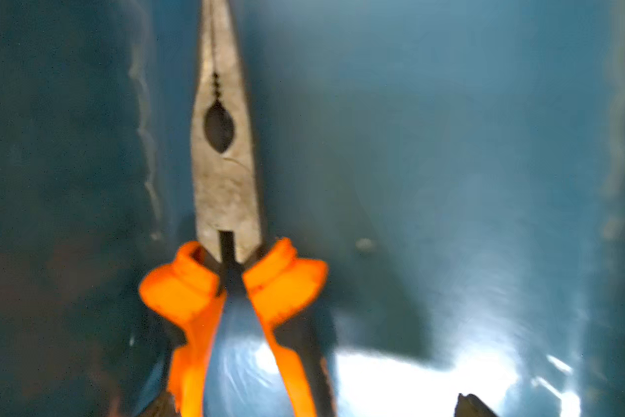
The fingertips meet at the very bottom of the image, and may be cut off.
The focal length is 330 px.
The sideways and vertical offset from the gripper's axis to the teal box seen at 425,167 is 3.4 cm right and 5.7 cm up.
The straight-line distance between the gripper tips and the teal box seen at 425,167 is 7.4 cm.
